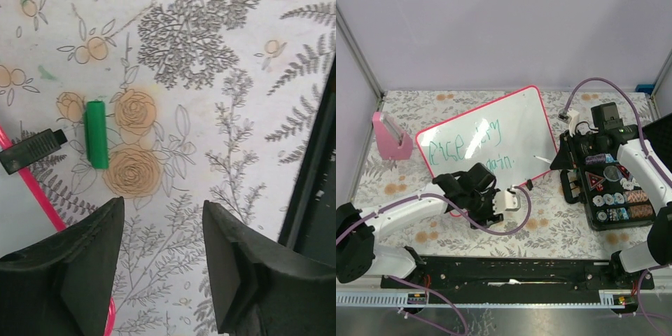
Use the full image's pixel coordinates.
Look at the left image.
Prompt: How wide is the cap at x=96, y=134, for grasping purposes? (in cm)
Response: 1.4 centimetres

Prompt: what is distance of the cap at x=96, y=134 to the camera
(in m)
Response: 0.185 metres

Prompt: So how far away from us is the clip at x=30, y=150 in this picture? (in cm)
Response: 16.2 centimetres

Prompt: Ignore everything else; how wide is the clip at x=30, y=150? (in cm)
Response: 1.3 centimetres

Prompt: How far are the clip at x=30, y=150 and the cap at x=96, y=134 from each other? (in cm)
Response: 4.0 centimetres

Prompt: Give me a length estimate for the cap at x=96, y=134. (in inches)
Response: 1.7 inches

